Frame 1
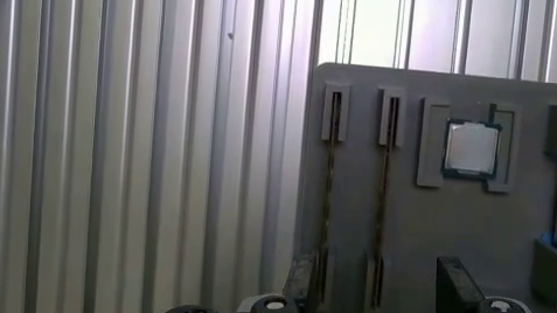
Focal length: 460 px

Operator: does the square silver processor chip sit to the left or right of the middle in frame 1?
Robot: Right.
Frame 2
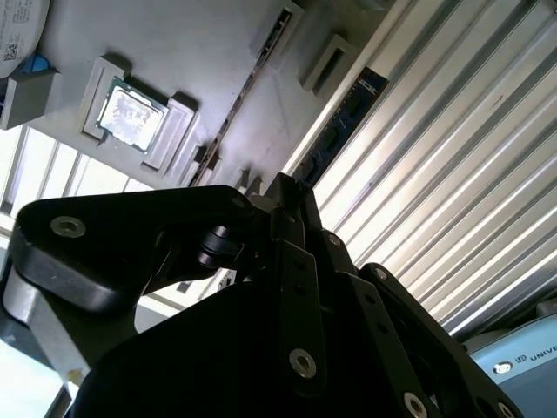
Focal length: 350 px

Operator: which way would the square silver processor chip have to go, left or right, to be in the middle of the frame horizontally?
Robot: Right.
